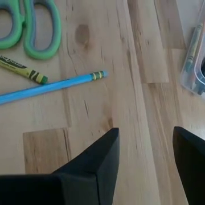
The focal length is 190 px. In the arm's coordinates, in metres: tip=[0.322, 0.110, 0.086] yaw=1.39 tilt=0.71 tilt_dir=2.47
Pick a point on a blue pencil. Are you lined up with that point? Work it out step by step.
Blue pencil: pixel (28, 94)
Going straight down, the gripper lands at: (103, 141)
Gap right in the image ≈ -0.076 m
Gap up in the image ≈ 0.040 m
Image right, in the arm's axes = (cos(yaw), sin(yaw)) = (cos(1.39), sin(1.39)) = (0.180, 0.984)
Image up, in the arm's axes = (-sin(yaw), cos(yaw)) = (-0.984, 0.180)
Move = gap right × image right + gap up × image up = -0.076 × (0.180, 0.984) + 0.040 × (-0.984, 0.180) = (-0.053, -0.068) m
New position = tip + move = (0.322, 0.110) + (-0.053, -0.068) = (0.269, 0.042) m
Distance to move = √((-0.053)² + (-0.068)²) = 0.086 m
Lined up (within 0.02 m)? 0.086 ≥ 0.02, so no
